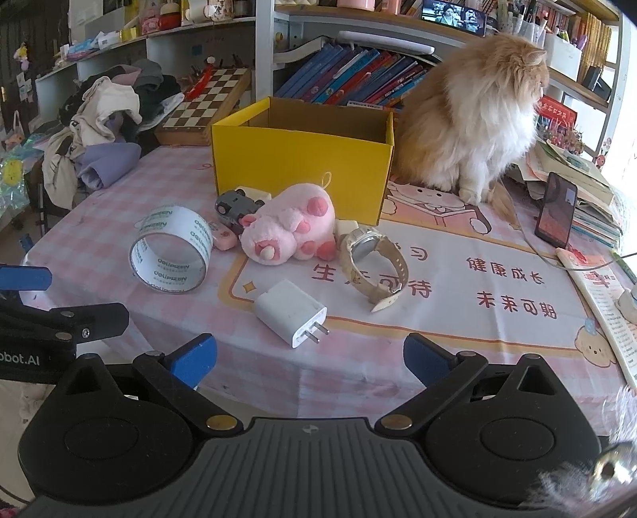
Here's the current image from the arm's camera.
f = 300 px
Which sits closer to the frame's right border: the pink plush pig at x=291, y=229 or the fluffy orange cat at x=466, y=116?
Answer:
The fluffy orange cat.
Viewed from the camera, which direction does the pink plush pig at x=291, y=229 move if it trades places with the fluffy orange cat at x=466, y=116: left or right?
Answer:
Right.
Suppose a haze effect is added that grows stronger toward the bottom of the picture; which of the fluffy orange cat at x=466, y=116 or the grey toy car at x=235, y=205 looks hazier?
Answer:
The grey toy car.
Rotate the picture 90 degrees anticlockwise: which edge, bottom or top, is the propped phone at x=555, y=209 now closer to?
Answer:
Top.
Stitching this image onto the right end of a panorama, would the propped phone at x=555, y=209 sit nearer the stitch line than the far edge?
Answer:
No.
